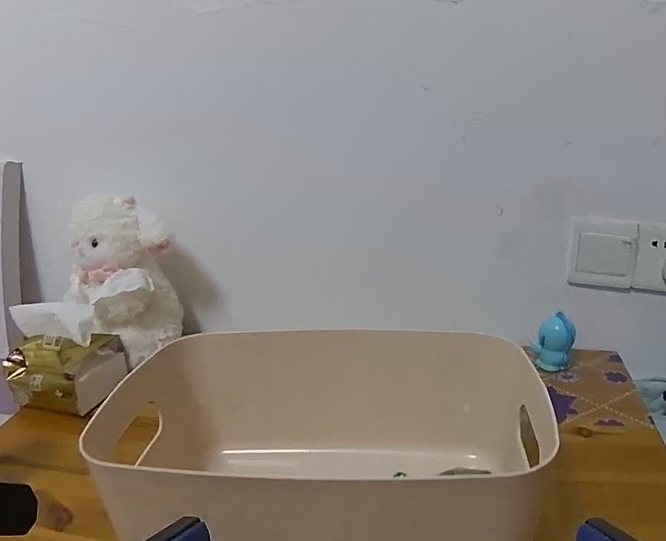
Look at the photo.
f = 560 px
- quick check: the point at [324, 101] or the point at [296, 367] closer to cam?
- The point at [296, 367].
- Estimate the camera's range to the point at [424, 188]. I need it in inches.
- 27.6 inches.
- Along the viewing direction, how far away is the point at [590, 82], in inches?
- 24.4 inches.
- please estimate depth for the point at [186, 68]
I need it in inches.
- 28.2 inches.
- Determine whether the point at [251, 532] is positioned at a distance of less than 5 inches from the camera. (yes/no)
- No.
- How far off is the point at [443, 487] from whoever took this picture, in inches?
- 10.7 inches.
